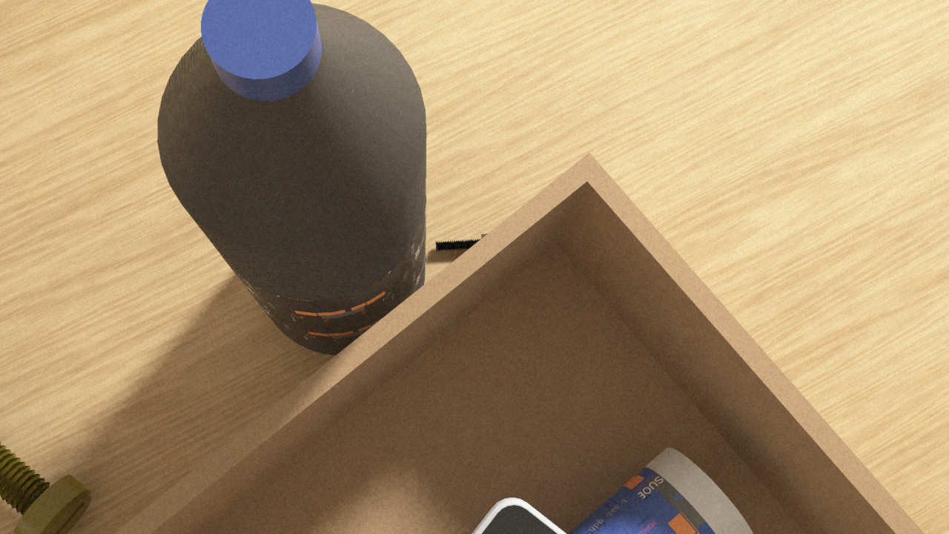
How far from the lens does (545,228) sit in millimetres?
523

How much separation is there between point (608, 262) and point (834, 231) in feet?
0.49

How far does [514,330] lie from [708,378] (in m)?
0.11

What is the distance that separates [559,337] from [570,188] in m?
0.13

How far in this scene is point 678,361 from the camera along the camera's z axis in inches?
22.03

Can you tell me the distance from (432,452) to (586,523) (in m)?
0.09

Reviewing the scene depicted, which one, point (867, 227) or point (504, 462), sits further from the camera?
point (867, 227)

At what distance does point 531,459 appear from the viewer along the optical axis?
1.901ft

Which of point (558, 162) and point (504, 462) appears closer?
point (504, 462)

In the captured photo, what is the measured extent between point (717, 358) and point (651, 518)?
0.264 feet

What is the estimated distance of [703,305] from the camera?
481 mm

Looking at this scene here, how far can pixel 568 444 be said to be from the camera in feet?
1.91

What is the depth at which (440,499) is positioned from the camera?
57.3 centimetres

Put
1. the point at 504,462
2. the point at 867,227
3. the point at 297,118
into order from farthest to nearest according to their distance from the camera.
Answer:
the point at 867,227 > the point at 504,462 > the point at 297,118

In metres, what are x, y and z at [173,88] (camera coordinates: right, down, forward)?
(-0.096, -0.057, 0.360)

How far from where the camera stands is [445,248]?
598 millimetres

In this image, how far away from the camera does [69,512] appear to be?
1.767ft

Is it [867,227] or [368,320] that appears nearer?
[368,320]

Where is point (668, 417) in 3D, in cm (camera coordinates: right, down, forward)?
(10.1, 7.8, 58.7)

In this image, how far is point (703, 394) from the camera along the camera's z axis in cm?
56.2

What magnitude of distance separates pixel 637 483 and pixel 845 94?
0.26m

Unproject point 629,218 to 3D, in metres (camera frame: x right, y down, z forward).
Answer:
(0.067, -0.021, 0.487)

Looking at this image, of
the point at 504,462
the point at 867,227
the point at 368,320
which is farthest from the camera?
the point at 867,227
